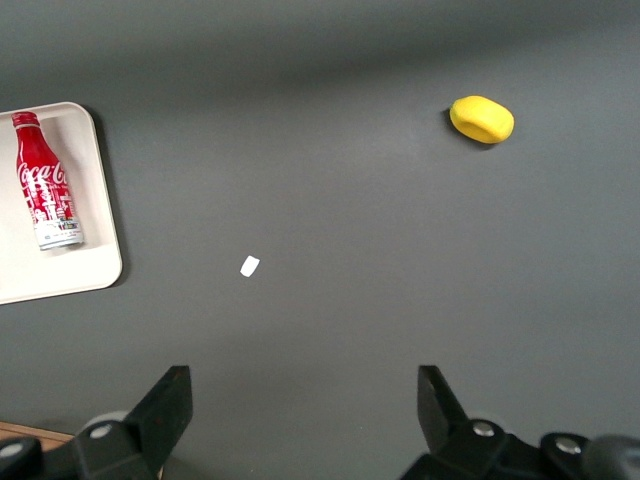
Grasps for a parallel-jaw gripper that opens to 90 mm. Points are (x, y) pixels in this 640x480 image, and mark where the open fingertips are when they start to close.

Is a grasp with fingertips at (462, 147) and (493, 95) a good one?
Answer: Yes

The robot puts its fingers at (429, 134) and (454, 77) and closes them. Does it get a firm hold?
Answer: No

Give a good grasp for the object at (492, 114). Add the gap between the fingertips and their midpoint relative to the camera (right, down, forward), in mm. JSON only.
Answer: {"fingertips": [[464, 148], [492, 95]], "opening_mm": 83, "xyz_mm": [215, -166, 536]}

